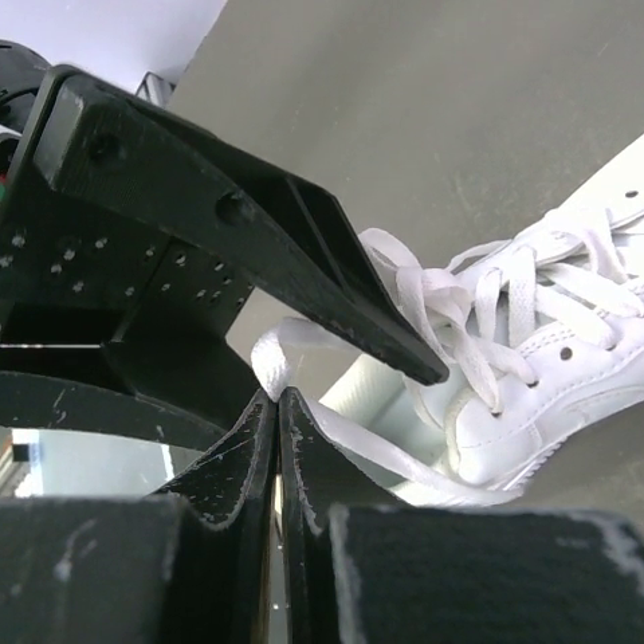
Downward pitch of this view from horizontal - 45°
